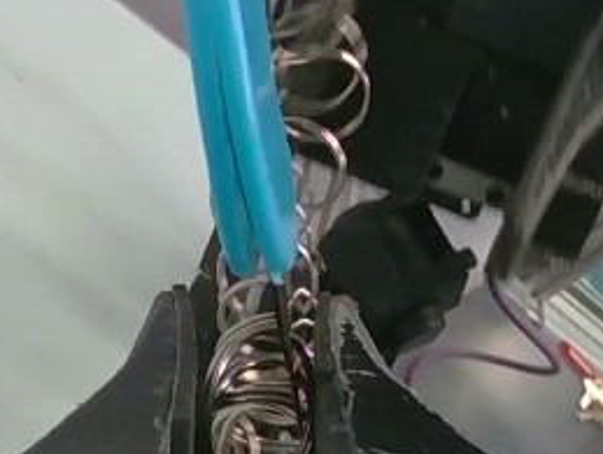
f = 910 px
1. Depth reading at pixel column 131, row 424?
91mm
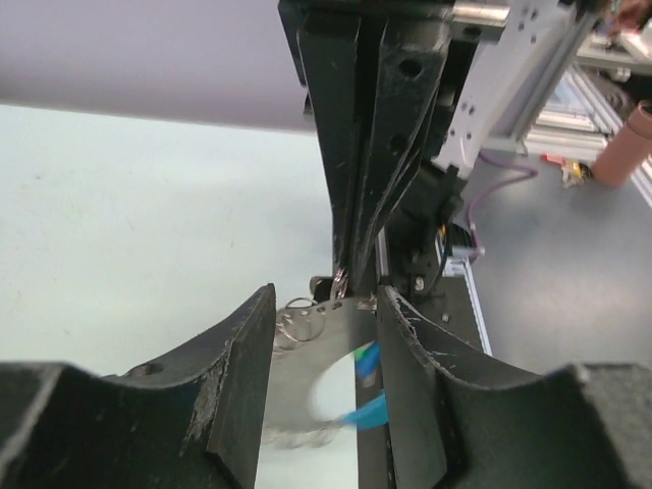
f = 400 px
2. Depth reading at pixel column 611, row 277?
579mm
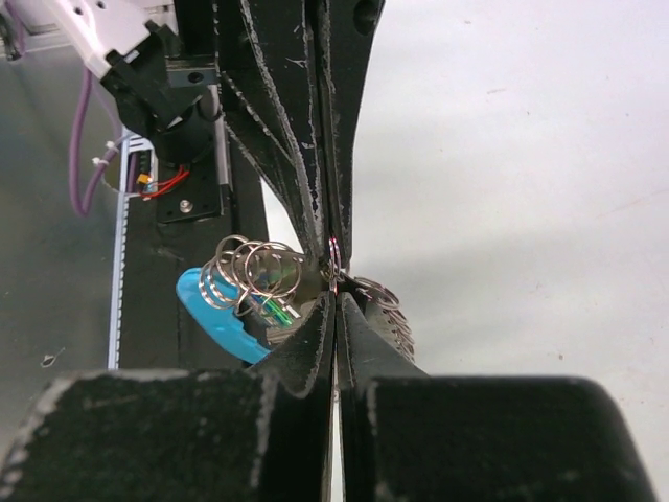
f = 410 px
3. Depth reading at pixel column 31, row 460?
31mm
